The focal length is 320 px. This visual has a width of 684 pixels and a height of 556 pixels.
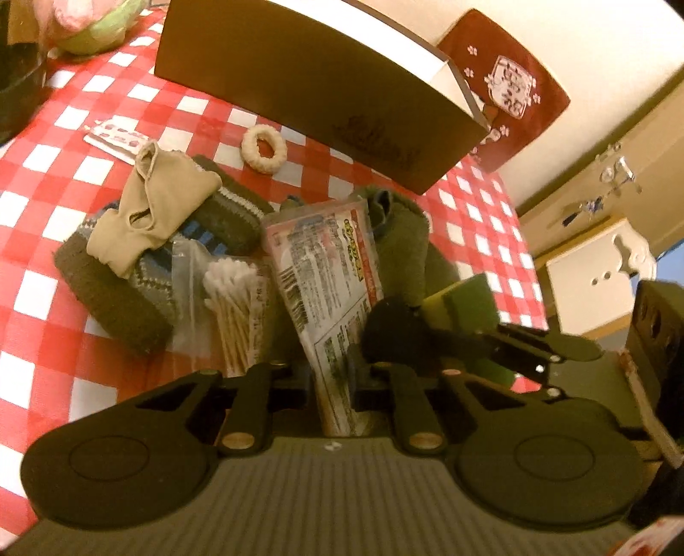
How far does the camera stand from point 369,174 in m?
0.333

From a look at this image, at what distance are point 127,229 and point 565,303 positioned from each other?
1148mm

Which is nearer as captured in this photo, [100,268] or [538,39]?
[100,268]

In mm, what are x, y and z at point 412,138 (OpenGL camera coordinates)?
(81, 135, -296)

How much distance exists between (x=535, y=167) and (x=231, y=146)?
0.955 meters

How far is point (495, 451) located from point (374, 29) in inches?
20.70

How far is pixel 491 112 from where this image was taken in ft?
1.439

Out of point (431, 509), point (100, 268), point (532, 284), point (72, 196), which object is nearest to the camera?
point (431, 509)

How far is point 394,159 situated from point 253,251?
0.195 metres

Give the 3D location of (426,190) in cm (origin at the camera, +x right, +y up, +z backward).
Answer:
(11.7, 10.0, -37.6)

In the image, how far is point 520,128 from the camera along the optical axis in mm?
426

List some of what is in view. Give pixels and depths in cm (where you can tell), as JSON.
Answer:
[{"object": "checked tablecloth", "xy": [51, 205]}, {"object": "floppy printed plastic packet", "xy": [325, 274], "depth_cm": 15.1}]

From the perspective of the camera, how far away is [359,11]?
0.360 metres

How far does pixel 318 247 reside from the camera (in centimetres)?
14.9

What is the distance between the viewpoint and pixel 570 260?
0.891 meters

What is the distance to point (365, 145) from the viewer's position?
1.030 feet

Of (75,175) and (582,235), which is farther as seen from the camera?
(582,235)

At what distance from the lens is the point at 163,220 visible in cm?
16.5
